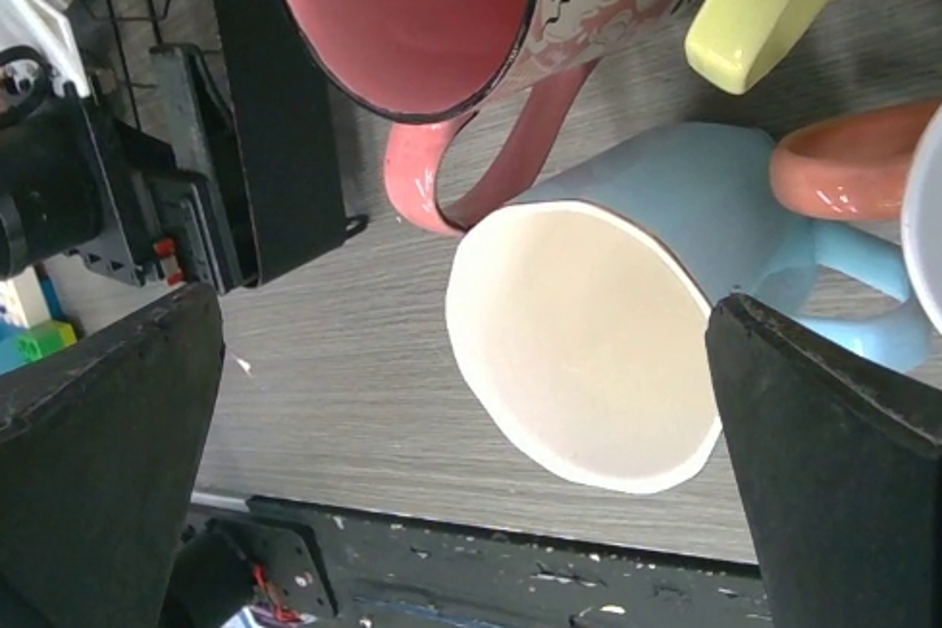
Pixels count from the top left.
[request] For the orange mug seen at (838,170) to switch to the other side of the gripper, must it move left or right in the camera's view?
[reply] left
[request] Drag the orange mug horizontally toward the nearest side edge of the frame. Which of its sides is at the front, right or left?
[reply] right
